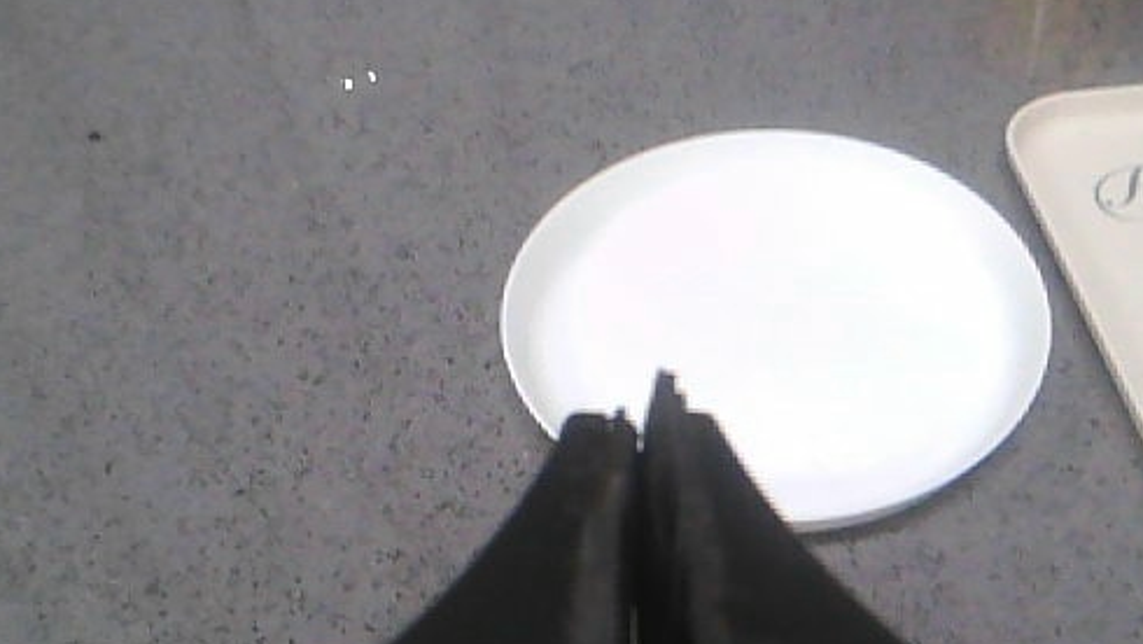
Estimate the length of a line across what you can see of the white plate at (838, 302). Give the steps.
Physical size ≈ 18.5 cm
Opposite edges: (537, 224), (1027, 406)
Apparent size = sqrt((1027 - 537)^2 + (406 - 224)^2) = 523 px
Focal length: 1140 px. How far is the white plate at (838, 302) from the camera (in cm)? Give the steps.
Distance from the camera = focal length * physical size / apparent size = 1140 * 18.5 / 523 = 40.3 cm
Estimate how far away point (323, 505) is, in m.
0.368
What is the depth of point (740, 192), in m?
0.464
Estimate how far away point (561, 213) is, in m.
0.438
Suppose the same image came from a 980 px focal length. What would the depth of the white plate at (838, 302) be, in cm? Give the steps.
Distance from the camera = focal length * physical size / apparent size = 980 * 18.5 / 523 = 34.7 cm
